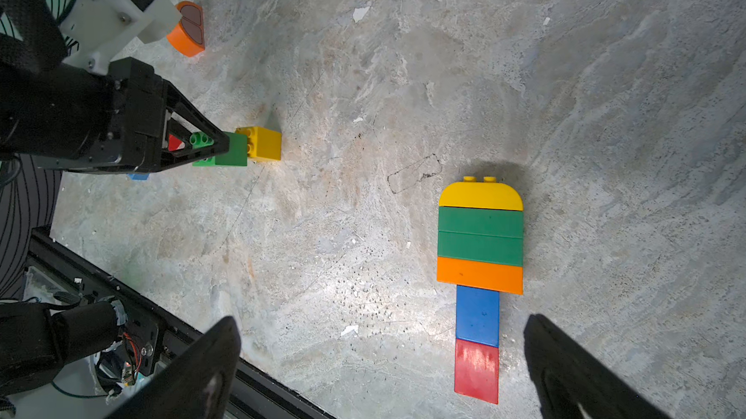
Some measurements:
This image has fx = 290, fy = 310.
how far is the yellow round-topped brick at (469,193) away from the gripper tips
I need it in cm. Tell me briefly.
Looks like 16.1 cm.
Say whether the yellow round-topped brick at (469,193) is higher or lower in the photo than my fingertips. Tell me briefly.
In the photo, the yellow round-topped brick at (469,193) appears higher than the fingertips.
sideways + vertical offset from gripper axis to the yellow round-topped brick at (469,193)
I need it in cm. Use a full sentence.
The gripper should go 7.4 cm to the right and 3.2 cm down.
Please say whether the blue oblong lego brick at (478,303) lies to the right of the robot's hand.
yes
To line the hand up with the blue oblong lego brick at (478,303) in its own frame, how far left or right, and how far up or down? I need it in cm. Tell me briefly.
It's 7.8 cm to the right and 9.9 cm down.
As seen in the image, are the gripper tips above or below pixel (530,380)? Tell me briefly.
In the image, the gripper tips are above pixel (530,380).
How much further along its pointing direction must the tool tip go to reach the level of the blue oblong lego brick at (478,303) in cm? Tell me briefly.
About 9.5 cm, forward only.
